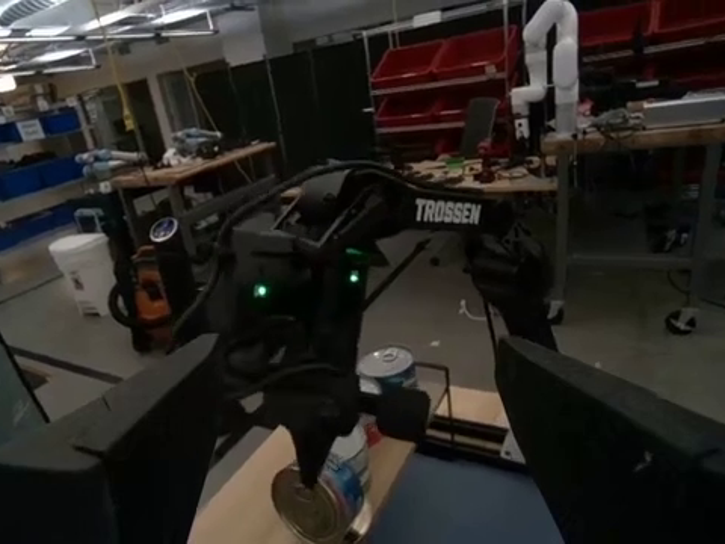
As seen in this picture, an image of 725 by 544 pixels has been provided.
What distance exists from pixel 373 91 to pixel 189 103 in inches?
96.43

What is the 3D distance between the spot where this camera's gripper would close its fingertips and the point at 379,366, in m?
0.612

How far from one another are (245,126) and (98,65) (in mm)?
1950

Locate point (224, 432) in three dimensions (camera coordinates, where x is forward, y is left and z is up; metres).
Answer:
(2.208, 0.643, -0.746)

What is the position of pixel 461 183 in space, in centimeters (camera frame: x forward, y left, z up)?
(281.4, -54.9, 49.8)

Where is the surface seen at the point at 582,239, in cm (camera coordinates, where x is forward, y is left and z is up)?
(301.2, -129.4, 19.3)

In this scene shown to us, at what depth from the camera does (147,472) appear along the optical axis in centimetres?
6.7

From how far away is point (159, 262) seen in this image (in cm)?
199.3

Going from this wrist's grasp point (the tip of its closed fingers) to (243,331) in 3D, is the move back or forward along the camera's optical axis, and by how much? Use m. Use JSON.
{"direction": "forward", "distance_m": 0.262}

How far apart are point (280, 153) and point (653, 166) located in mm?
3015

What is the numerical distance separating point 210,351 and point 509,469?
78.4cm

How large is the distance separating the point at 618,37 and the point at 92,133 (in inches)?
205.06

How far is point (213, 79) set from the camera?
524.4 cm

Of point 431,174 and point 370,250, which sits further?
point 431,174

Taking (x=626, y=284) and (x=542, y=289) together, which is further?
(x=626, y=284)

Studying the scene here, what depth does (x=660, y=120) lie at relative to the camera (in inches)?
90.14

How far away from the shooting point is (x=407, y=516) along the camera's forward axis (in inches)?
28.23

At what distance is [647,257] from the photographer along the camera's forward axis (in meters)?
2.640

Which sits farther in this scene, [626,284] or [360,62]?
[360,62]

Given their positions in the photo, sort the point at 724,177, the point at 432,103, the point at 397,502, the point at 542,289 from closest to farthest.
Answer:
the point at 542,289, the point at 397,502, the point at 724,177, the point at 432,103

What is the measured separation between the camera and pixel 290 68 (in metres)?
4.827

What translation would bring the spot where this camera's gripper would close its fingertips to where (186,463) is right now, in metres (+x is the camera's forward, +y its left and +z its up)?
(-0.028, 0.031, -0.013)

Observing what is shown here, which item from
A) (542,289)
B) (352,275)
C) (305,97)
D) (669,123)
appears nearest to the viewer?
(352,275)

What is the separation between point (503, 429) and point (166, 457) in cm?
84.2

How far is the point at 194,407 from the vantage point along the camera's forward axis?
3.28 inches

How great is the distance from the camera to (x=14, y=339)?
3.422 meters

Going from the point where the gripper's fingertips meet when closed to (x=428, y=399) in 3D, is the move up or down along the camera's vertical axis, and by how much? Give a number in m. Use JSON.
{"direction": "down", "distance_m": 0.086}
